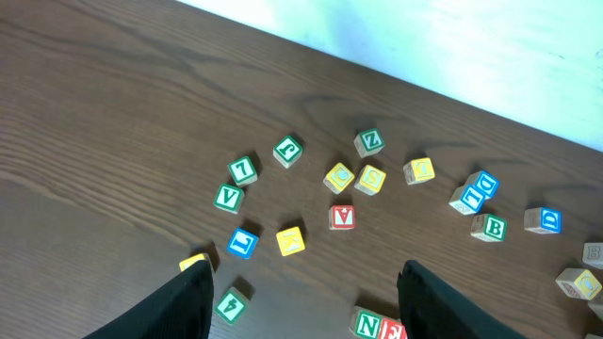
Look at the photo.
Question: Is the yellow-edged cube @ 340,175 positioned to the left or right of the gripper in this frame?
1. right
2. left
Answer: 1

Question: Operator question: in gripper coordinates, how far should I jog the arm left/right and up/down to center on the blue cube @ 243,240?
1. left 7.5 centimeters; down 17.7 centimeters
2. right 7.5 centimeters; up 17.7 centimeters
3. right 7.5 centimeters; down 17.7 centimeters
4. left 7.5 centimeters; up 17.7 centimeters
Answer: 1

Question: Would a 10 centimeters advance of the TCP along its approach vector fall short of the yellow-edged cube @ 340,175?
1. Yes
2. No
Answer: 1

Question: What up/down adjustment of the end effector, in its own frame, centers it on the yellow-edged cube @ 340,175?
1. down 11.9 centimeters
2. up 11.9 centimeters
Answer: 1

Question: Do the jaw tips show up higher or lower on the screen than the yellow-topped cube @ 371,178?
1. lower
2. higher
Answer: 1

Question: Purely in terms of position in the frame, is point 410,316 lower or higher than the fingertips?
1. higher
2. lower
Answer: 2

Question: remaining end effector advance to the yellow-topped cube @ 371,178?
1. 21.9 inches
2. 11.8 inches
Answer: 2

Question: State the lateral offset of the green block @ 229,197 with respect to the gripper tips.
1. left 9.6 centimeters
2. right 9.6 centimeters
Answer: 1

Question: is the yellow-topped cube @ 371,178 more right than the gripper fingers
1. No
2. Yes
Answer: 2

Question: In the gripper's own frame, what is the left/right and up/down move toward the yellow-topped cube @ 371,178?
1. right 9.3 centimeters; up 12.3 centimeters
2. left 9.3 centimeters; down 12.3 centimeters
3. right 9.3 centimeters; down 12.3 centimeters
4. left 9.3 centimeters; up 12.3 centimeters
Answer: 3

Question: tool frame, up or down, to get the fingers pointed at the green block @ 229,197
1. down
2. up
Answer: 1

